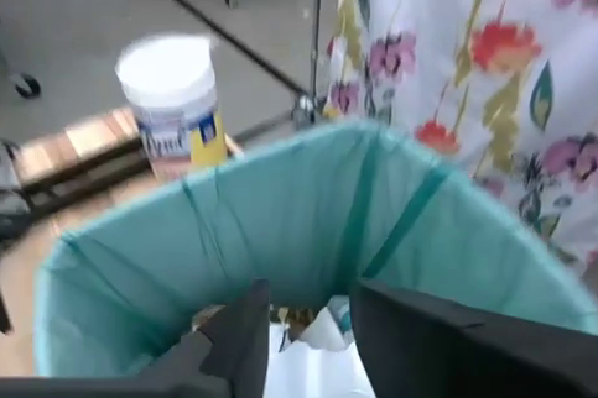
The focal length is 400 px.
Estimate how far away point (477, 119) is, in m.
1.129
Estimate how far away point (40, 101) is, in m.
2.206
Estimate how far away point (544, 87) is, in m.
0.932
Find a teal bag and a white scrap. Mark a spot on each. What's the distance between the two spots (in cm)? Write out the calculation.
Teal bag: pixel (183, 211), depth ≈ 23.4 cm
White scrap: pixel (306, 383), depth ≈ 24.4 cm
Offset across the image ≈ 12.7 cm
Depth offset = 24.4 − 23.4 = 1.0 cm
Straight-line distance = √(offset across the image² + depth offset²) = √(12.7² + 1.0²) = 12.7 cm
